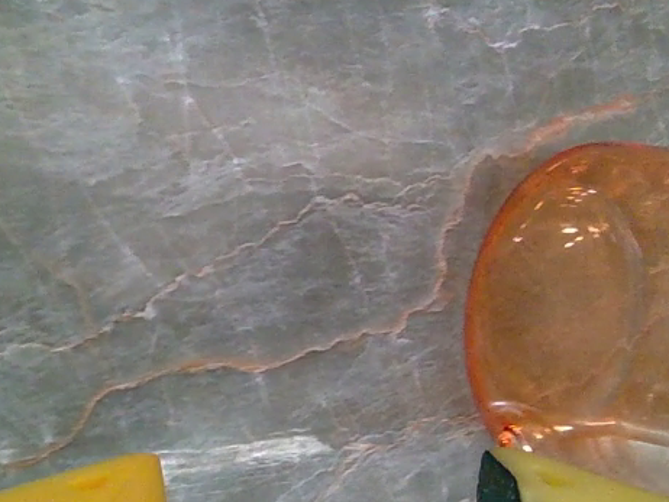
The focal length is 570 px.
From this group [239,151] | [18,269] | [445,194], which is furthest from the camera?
[445,194]

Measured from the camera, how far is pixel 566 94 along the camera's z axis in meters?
0.18

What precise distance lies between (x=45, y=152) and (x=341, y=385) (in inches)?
3.51

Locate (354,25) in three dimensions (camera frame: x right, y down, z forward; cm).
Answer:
(0.5, -5.7, 14.6)

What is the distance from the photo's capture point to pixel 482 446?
175 mm

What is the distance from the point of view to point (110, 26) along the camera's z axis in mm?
117

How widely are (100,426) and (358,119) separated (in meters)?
0.10

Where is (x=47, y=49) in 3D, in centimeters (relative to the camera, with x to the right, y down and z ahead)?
(-5.7, -4.0, 11.2)

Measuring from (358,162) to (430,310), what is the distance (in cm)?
4.7

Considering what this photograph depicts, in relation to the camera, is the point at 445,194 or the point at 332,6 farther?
the point at 445,194

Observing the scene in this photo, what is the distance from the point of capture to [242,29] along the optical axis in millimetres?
132

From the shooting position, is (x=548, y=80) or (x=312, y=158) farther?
(x=548, y=80)

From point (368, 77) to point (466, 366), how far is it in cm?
8.7

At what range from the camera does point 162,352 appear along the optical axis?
0.412ft

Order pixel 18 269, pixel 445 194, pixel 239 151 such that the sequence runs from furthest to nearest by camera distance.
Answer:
1. pixel 445 194
2. pixel 239 151
3. pixel 18 269

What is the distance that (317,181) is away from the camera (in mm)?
143

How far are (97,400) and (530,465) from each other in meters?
0.09

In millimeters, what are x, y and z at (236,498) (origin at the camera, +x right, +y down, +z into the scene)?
(-24, 60, 136)

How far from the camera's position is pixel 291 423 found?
0.467ft

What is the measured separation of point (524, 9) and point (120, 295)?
0.14 m

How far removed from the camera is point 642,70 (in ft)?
0.67

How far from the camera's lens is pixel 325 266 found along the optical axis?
0.14 metres
